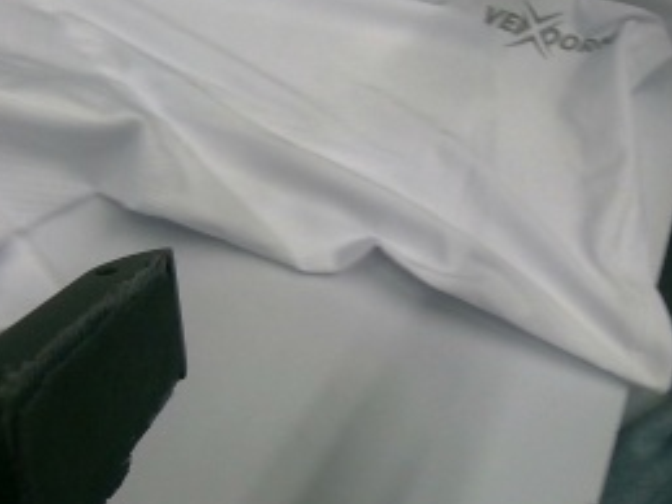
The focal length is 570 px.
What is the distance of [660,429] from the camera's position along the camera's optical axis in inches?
10.05

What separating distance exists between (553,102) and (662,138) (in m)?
0.061

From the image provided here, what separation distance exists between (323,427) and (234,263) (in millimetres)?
56

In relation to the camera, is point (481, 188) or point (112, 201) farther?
point (481, 188)

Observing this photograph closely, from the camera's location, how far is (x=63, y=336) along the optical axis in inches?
2.60

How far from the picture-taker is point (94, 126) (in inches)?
7.23

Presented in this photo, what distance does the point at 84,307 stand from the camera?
0.072m

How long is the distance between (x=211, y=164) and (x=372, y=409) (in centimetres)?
9.5

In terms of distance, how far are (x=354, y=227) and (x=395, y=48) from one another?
3.93 inches

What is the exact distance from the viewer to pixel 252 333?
0.549ft

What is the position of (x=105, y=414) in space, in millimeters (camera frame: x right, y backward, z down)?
(-27, -72, 19)

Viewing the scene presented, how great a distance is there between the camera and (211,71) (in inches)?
8.51

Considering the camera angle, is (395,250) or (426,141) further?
(426,141)

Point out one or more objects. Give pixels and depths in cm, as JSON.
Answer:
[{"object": "writing", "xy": [546, 29], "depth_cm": 25.8}]

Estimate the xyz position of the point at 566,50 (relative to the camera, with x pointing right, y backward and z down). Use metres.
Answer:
(0.112, -0.258, -0.097)

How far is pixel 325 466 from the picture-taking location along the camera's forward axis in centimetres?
15.3

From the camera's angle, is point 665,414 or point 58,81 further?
point 665,414

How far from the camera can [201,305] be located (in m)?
0.169
